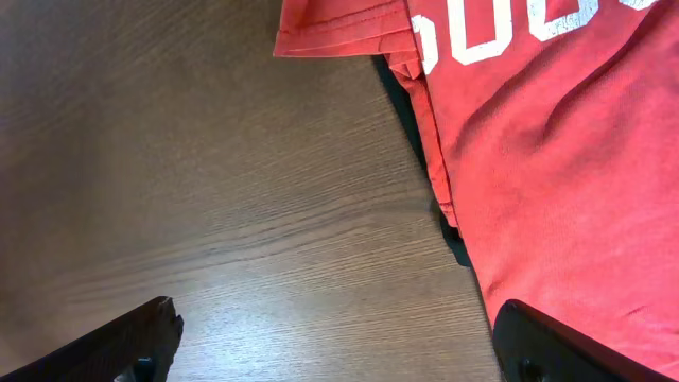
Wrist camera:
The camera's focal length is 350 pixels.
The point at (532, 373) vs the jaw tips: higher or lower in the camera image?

The point at (532, 373) is lower in the camera image.

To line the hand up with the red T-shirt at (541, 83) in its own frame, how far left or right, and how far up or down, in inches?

To line the gripper up with the red T-shirt at (541, 83) in its own frame, it should move 4 inches right and 2 inches up.

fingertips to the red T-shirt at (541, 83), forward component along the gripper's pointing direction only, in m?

Along the tool axis, the red T-shirt at (541, 83) sits beyond the tool tip by 0.10 meters.

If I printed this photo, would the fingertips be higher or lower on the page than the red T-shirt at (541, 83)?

In the photo, the fingertips appear lower than the red T-shirt at (541, 83).

